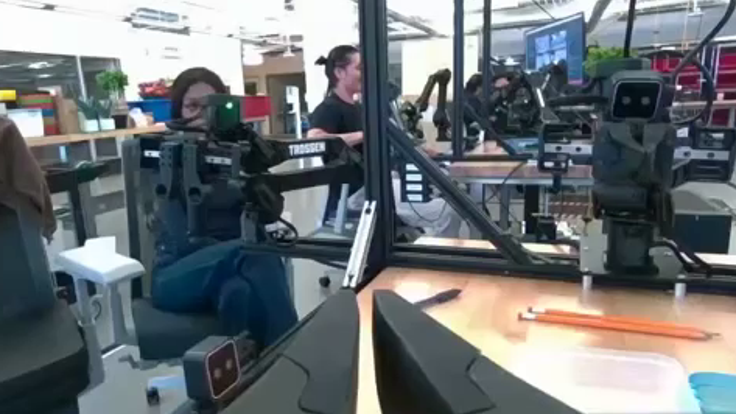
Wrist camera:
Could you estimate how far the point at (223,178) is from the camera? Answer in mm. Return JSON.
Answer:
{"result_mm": 901}
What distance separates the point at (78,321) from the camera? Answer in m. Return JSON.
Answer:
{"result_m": 1.143}
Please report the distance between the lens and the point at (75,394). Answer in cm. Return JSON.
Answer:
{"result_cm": 98.7}
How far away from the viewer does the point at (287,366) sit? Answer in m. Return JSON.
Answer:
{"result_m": 0.068}
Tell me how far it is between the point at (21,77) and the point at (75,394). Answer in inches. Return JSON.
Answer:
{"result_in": 142.8}
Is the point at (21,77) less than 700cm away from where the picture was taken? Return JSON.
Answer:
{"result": true}
